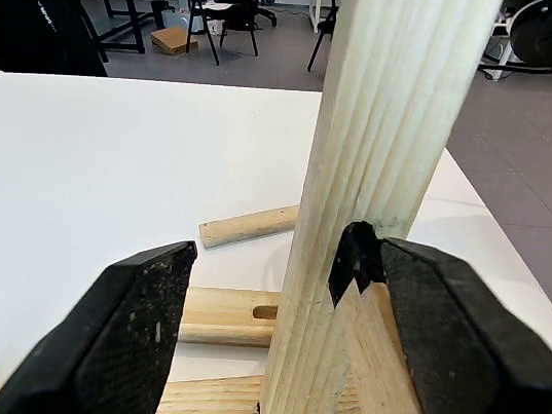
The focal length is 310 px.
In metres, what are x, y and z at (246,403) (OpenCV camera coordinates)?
(-0.016, 0.108, 0.164)

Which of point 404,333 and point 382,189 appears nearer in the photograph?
point 404,333

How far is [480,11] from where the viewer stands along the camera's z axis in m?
0.086

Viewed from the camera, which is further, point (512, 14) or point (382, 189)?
point (512, 14)

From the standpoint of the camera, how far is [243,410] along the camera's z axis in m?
0.161

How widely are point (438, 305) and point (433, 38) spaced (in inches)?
2.82

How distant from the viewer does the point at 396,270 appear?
0.268 ft

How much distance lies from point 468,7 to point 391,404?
10.6 centimetres

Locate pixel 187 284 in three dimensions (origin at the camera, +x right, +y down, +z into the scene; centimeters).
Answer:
(-2.7, 2.3, 9.3)

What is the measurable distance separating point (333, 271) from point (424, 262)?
0.149ft

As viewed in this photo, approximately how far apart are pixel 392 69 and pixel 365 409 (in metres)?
0.097

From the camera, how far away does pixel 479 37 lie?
89 mm

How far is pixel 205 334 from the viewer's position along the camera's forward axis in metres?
0.193

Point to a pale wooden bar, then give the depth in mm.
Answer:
(376, 374), 83 mm

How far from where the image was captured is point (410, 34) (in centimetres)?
8.8

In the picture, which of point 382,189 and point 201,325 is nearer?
point 382,189

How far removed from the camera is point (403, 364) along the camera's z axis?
0.075 meters

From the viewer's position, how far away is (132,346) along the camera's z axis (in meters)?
0.061
